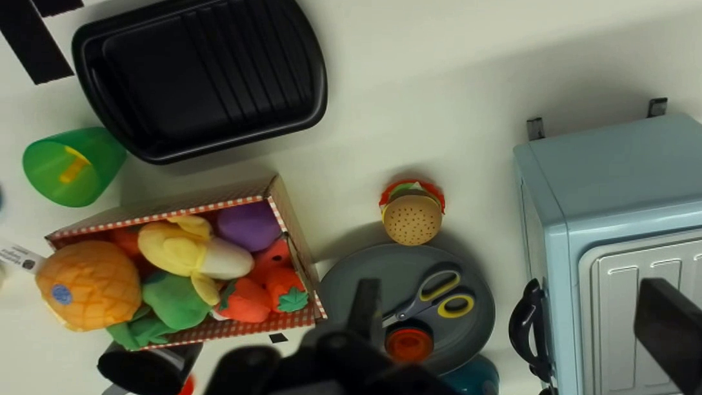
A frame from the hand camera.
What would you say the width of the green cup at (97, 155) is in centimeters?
Approximately 9.6 centimetres.
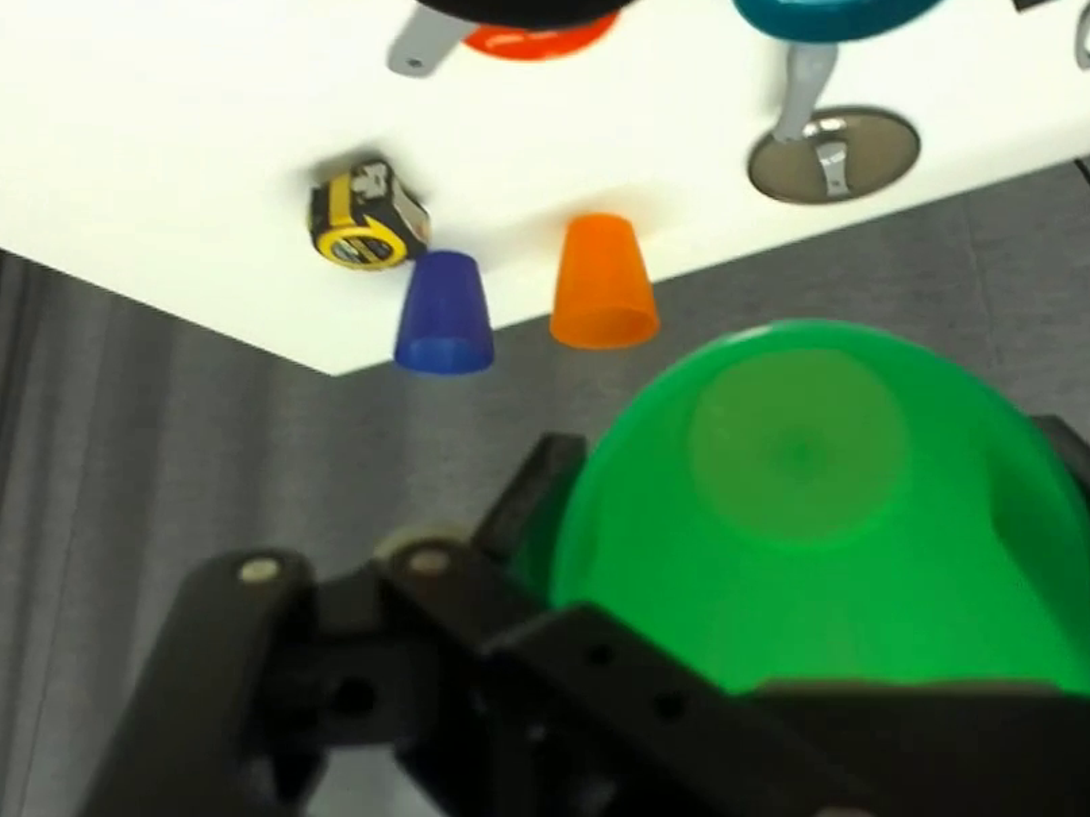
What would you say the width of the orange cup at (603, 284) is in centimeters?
Approximately 6.8 centimetres.
